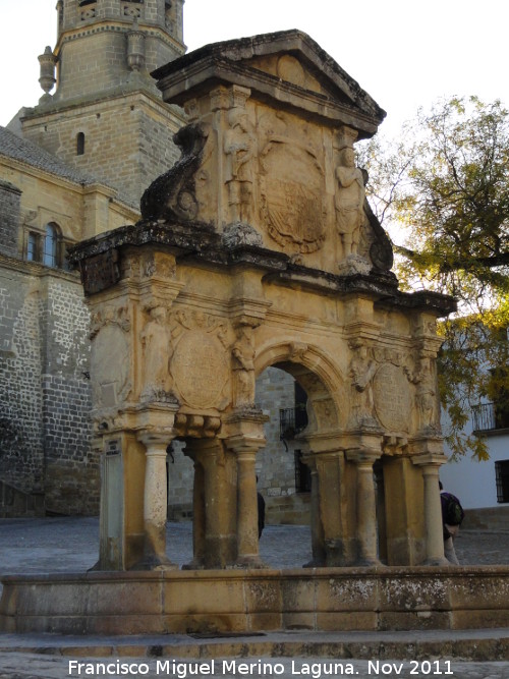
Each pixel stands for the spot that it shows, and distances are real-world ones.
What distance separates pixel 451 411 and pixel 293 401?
38.5 feet

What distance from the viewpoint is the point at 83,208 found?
3847cm

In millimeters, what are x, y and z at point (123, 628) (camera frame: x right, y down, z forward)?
(-1149, 2539, 9250)

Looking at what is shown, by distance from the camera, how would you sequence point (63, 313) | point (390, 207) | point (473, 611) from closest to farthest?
point (473, 611)
point (390, 207)
point (63, 313)

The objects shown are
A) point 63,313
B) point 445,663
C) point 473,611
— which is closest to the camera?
point 445,663

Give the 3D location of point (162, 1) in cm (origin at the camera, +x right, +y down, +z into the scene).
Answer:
(-385, -1414, 4406)

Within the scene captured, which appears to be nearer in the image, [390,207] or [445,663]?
[445,663]

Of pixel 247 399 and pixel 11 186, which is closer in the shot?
pixel 247 399

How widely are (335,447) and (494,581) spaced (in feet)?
10.4

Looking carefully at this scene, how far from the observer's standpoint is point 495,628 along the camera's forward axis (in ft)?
30.8

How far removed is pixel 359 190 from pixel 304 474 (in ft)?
55.7

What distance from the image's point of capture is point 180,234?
1097 centimetres

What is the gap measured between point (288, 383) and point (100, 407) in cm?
1937

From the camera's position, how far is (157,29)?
43.1 meters

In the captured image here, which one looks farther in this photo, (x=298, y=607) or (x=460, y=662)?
(x=298, y=607)

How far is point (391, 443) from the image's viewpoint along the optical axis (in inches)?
511

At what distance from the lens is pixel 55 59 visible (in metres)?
44.4

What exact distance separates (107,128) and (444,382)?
26711 millimetres

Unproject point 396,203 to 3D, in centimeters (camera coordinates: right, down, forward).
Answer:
(268, -257, 1988)

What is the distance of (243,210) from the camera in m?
12.0

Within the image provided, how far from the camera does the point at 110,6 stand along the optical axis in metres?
43.5

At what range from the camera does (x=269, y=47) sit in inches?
493

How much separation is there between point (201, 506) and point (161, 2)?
3631cm
